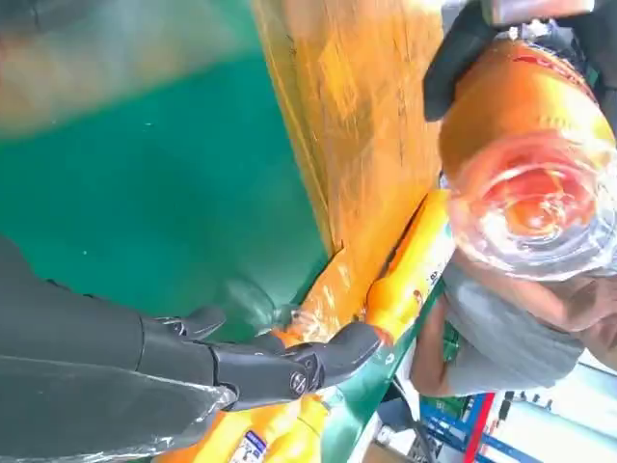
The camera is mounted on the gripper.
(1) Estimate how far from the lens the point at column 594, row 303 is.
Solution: It's about 71.2 centimeters away.
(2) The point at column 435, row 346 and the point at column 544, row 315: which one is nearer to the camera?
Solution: the point at column 544, row 315
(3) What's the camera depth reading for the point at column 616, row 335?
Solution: Roughly 70.9 centimeters from the viewpoint.
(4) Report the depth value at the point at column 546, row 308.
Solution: 73.7 centimeters.
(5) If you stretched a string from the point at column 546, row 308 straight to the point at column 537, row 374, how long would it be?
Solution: Best guess: 17.3 centimeters.
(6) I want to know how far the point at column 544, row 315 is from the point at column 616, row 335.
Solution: Just about 10.2 centimeters.
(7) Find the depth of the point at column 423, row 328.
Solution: Roughly 90.9 centimeters from the viewpoint.
